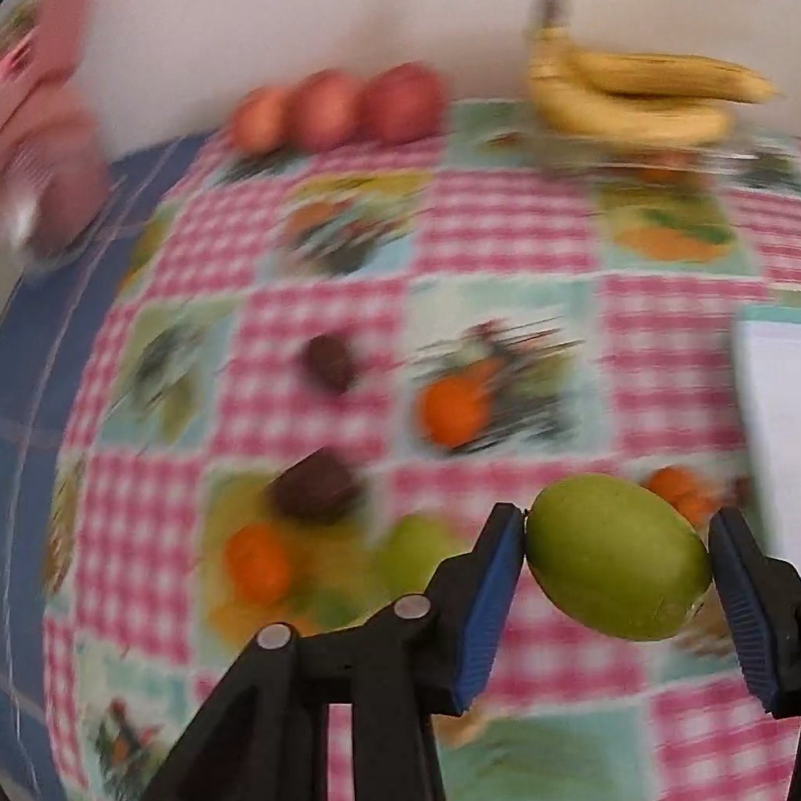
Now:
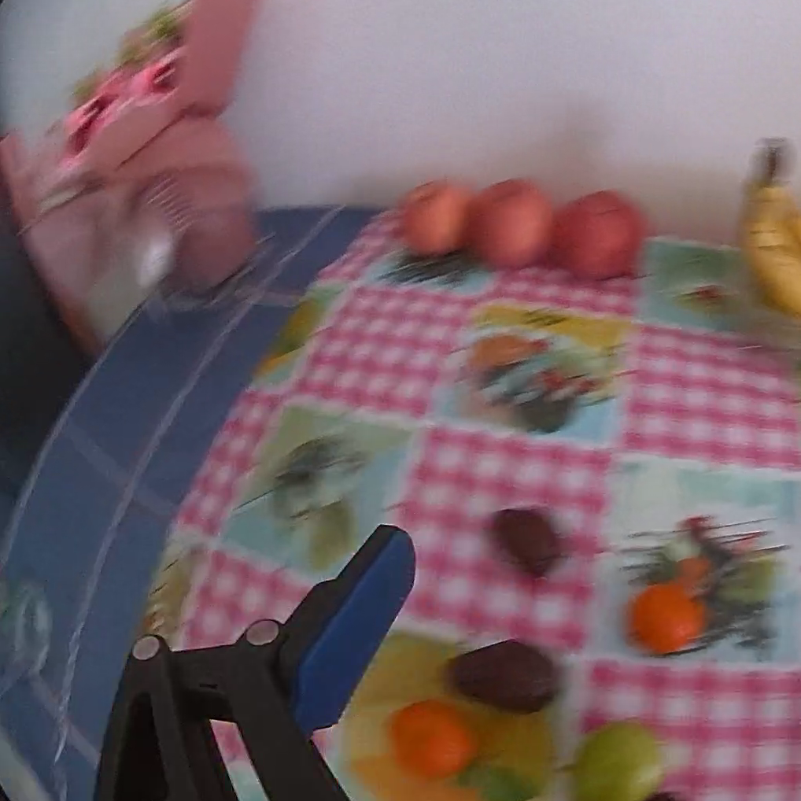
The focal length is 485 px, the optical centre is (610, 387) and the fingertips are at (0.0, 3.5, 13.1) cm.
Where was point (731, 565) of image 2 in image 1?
[520, 362]
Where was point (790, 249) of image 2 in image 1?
[569, 78]
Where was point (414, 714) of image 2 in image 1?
[239, 539]
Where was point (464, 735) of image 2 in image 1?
[280, 550]
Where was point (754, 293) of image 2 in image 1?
[538, 122]
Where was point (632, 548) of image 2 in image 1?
[424, 358]
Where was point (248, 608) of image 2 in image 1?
[120, 497]
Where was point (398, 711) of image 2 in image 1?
[228, 542]
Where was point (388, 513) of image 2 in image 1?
[220, 374]
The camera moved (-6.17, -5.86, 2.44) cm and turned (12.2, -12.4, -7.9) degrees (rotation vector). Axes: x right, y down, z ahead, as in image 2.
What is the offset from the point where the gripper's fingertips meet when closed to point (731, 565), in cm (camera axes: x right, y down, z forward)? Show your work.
In image 1: (520, 362)
Lens distortion: too large to triangulate
Depth ≈ 25.7 cm
Right of the camera ≈ 6.9 cm
Down from the camera ≈ 10.1 cm
Offset = (right, down, depth) - fingertips = (6.9, 10.1, 25.7) - (0.0, 3.5, 13.1) = (6.9, 6.6, 12.6) cm
Between the fingers? no
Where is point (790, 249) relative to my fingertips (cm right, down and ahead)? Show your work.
In image 1: (569, 78)
Lens distortion: too large to triangulate
Depth ≈ 32.0 cm
Right of the camera ≈ 12.9 cm
Down from the camera ≈ -9.9 cm
Offset = (right, down, depth) - fingertips = (12.9, -9.9, 32.0) - (0.0, 3.5, 13.1) = (12.9, -13.4, 18.9) cm
Between the fingers? no
